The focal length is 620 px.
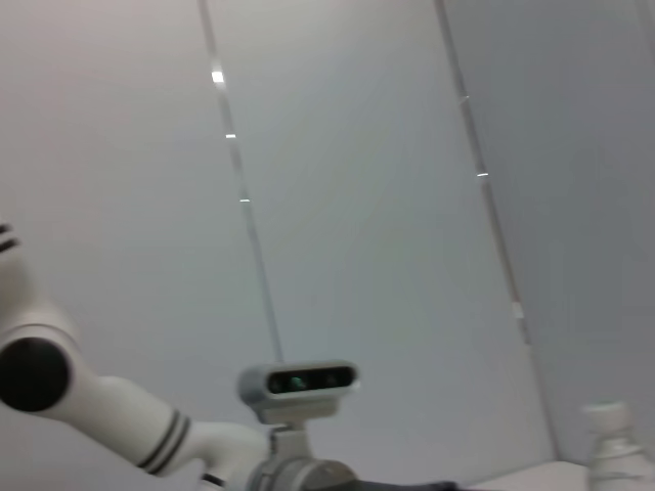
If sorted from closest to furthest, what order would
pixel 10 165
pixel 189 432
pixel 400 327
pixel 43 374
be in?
pixel 43 374 → pixel 189 432 → pixel 10 165 → pixel 400 327

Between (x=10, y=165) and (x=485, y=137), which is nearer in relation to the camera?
(x=10, y=165)

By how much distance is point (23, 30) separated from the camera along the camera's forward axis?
2.991 feet

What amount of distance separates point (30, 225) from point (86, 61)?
10.14 inches

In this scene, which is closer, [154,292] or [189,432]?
[189,432]

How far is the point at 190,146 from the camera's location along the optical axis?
946 mm

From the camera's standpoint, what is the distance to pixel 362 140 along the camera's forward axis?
3.331 feet

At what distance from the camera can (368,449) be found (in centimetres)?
94.0

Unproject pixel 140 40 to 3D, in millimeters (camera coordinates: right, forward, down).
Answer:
(-296, 954, -316)

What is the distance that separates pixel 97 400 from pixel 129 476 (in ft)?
1.200

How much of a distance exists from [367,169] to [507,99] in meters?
0.239

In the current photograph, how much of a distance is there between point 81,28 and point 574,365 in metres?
0.889

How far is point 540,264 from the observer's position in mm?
955

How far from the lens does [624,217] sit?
770 millimetres

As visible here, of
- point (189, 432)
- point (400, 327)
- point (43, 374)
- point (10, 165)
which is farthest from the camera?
point (400, 327)

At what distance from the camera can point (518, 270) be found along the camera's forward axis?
1014 mm

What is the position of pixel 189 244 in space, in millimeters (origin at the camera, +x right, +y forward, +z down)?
(-215, 921, -3)

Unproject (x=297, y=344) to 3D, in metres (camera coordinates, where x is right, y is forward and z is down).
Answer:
(-0.057, 0.940, 0.148)

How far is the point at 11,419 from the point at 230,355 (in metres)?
0.297

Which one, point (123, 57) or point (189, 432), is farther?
point (123, 57)

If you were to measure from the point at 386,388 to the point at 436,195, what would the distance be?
1.065 ft

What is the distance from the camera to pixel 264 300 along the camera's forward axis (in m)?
0.938

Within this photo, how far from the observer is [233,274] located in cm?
93.1
